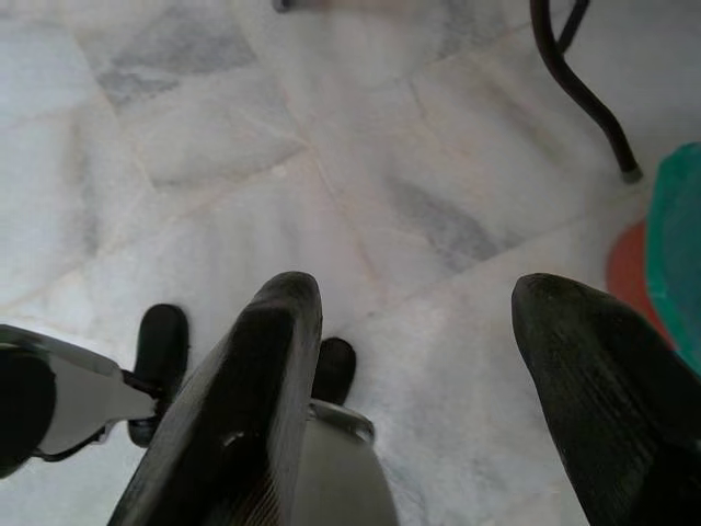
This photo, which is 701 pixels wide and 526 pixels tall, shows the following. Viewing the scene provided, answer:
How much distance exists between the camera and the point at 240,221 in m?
0.67

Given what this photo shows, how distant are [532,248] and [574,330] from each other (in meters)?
0.64

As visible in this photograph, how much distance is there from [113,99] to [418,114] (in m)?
0.49

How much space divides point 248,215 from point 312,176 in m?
0.12

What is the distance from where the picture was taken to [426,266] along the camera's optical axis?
660mm

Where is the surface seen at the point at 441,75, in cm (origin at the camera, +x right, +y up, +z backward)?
(14.4, 29.7, -71.4)

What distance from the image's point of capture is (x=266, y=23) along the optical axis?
2.408 ft

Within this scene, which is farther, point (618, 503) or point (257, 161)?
point (257, 161)

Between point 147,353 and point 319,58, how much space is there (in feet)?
1.71

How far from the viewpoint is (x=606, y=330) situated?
0.222 ft

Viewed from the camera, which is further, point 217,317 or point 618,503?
point 217,317

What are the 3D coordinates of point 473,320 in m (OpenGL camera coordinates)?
(0.177, -0.089, -0.647)

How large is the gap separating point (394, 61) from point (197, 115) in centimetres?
32.9

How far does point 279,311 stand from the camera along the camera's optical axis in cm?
7.3

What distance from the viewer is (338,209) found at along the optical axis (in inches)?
26.54

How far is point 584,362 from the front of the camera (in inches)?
2.66

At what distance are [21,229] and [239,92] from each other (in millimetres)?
397

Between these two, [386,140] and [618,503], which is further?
[386,140]

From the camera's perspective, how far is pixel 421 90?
2.326ft

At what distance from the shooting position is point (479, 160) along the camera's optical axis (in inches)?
27.10

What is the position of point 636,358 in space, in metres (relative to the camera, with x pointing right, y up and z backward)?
(0.040, -0.014, -0.062)
